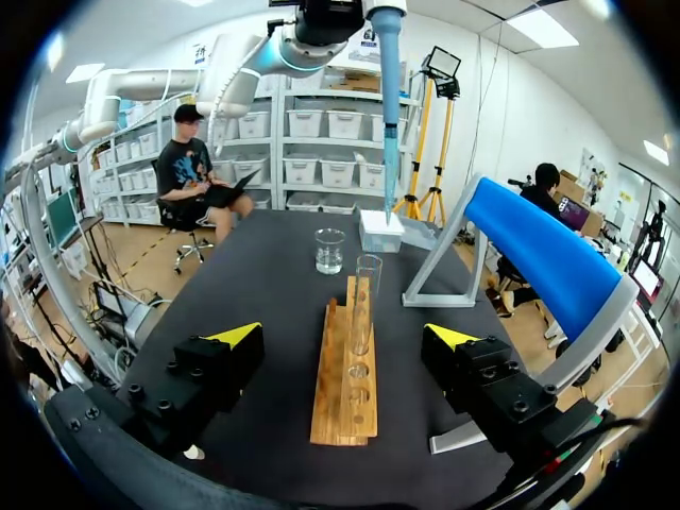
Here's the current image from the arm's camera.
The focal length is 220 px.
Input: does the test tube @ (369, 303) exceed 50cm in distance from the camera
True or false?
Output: false
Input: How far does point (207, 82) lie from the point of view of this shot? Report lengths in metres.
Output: 0.22m
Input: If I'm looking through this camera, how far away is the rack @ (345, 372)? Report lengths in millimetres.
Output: 209mm
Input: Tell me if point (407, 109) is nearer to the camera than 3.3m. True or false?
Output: true
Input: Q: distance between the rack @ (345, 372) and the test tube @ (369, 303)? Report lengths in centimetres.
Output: 8cm
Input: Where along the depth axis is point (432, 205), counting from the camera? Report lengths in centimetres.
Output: 192cm
